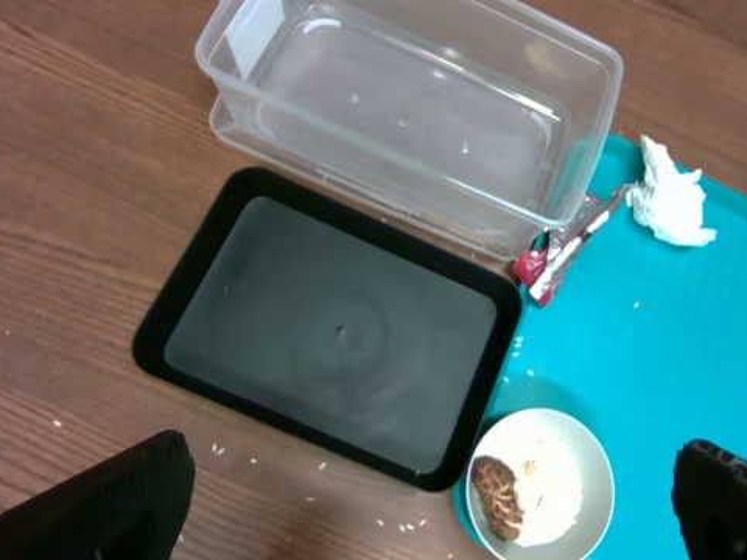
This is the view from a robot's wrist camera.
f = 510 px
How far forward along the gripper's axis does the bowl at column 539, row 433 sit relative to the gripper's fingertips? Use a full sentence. To be level with the bowl at column 539, row 433, the gripper must still advance 0.263m.
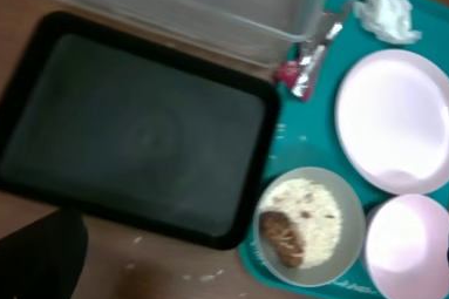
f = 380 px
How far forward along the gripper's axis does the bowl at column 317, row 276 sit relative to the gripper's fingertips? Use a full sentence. To be level with the bowl at column 317, row 276, the gripper must still advance 0.211m.
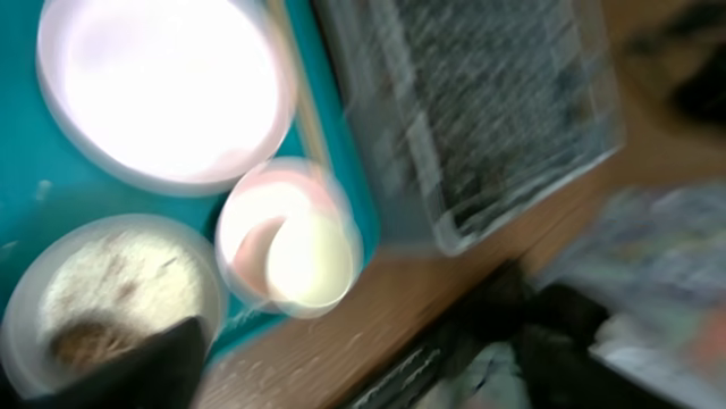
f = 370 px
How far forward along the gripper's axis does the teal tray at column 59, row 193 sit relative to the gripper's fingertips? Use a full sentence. To be level with the teal tray at column 59, row 193, the gripper must still advance 0.158m.
